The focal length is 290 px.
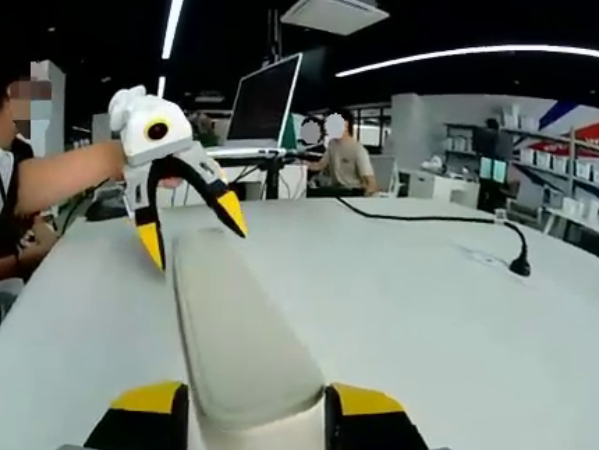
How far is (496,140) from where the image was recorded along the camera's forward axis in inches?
116.06

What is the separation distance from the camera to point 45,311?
171 millimetres

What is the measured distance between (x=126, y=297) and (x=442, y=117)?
223.32 inches

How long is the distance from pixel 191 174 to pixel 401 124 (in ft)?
18.757

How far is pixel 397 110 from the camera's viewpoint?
17.327ft

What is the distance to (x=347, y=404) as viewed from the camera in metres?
0.086

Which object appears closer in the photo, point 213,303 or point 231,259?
point 213,303

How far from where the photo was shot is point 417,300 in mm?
258

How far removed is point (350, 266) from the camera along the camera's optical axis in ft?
1.082

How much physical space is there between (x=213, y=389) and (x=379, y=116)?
6.187 m

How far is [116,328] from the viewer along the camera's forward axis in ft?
0.571

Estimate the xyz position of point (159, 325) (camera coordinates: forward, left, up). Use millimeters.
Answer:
(187, 100, -72)

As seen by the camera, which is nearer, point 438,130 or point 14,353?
point 14,353

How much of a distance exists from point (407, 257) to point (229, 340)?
0.990 feet

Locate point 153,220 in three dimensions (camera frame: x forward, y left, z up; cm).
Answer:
(26.0, 14.0, 0.6)

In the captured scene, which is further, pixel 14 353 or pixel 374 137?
pixel 374 137

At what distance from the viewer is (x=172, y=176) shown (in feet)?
1.077
